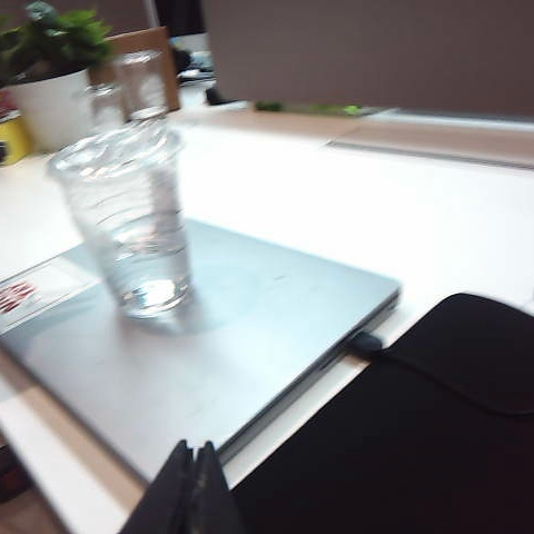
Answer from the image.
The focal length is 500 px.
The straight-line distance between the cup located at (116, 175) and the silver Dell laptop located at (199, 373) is 13.9cm.
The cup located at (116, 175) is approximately 7.5cm in width.
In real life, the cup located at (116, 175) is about 13.8cm long.
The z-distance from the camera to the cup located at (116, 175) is 32.8cm.
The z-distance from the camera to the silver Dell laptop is 32.4cm.
